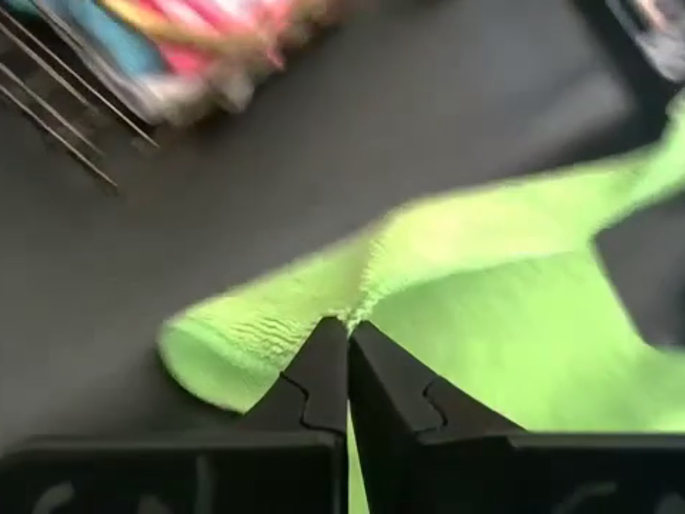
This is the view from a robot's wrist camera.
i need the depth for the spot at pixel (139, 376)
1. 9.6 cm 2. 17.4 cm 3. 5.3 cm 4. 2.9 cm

2

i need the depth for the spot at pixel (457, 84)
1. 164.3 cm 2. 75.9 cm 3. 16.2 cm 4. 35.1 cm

4

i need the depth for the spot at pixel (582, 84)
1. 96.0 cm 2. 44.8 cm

2

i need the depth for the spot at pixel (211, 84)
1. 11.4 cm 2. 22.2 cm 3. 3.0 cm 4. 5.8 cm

2

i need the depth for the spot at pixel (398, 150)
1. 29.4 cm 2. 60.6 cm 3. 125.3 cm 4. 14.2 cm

1

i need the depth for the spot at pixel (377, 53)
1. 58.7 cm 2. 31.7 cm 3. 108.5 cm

2

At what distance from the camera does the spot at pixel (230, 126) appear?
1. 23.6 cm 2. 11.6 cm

1

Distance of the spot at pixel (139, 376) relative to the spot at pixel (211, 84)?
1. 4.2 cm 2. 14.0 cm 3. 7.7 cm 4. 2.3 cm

2

